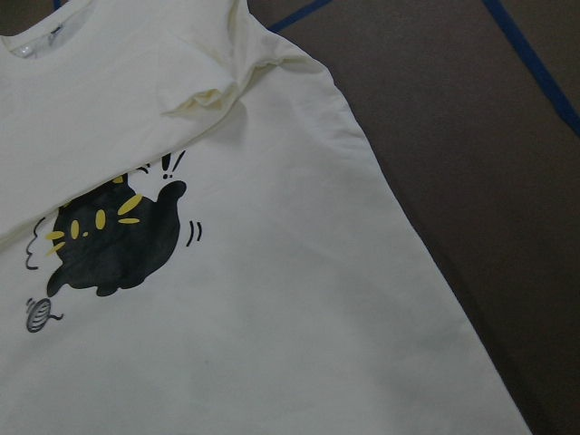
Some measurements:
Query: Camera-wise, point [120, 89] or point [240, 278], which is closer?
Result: point [240, 278]
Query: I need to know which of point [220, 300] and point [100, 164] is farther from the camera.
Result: point [100, 164]
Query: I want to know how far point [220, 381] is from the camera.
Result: roughly 303 millimetres
